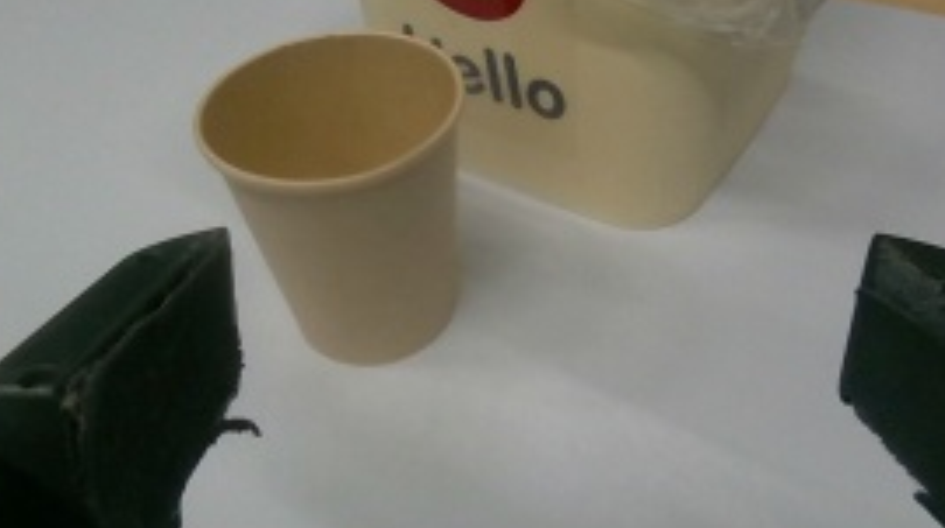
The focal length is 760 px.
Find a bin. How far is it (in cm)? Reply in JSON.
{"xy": [600, 12], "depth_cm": 22.0}
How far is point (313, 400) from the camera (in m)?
0.231
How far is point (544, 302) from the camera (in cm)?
25.3
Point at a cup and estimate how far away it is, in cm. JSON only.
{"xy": [341, 215], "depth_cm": 18.4}
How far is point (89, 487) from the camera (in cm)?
6.5
